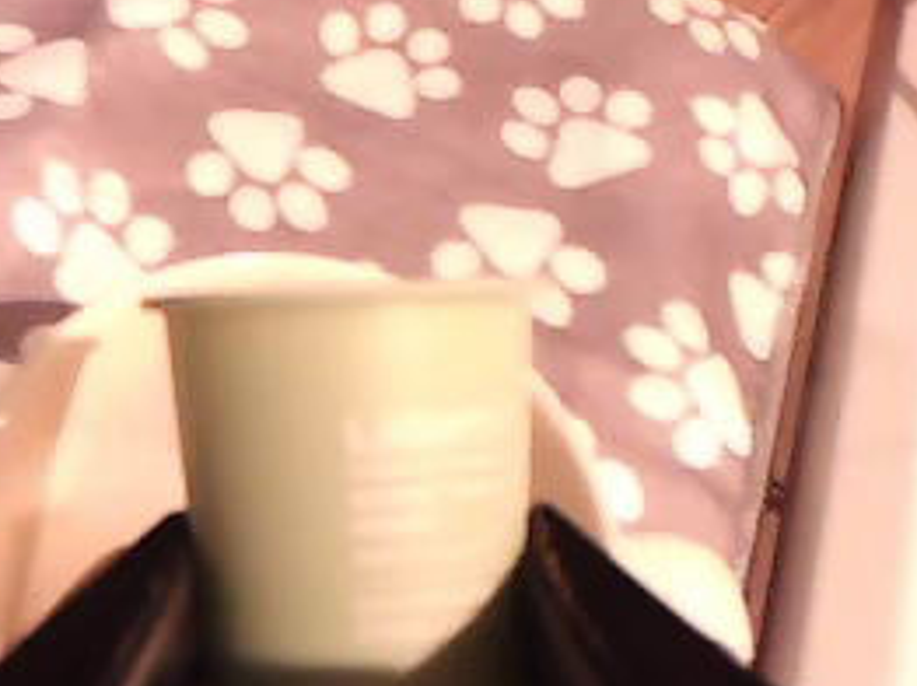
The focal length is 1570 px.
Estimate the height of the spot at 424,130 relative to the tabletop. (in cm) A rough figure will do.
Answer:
It's 0 cm up.
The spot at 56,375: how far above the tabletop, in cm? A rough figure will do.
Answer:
Its height is 7 cm.
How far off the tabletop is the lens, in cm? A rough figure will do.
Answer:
The camera is at 25 cm.
